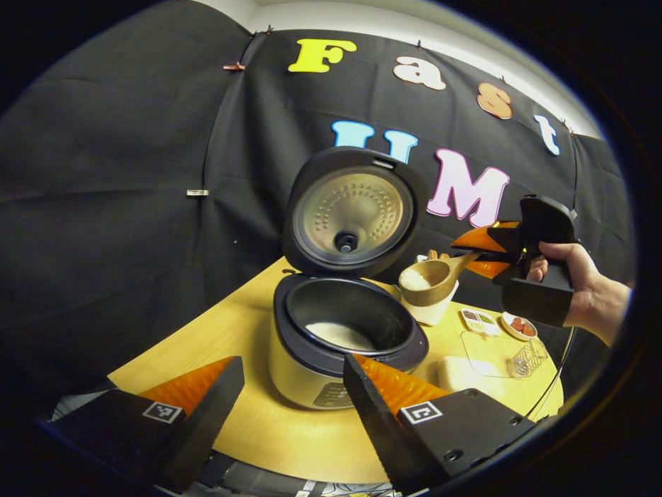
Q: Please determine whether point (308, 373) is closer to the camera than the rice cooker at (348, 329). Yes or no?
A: Yes.
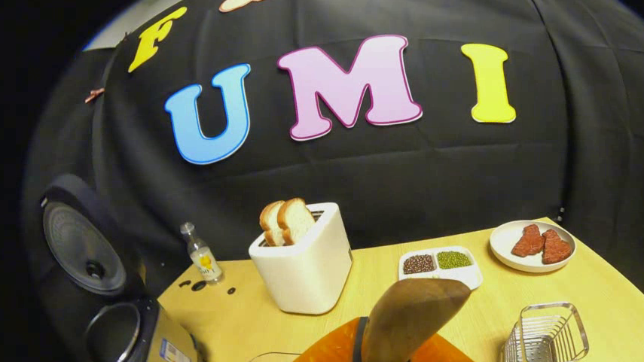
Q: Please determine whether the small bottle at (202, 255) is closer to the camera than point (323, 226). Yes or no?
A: No.
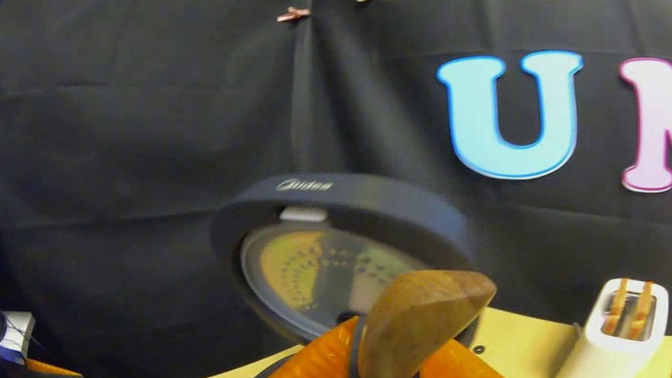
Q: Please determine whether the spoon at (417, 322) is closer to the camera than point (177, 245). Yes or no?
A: Yes.
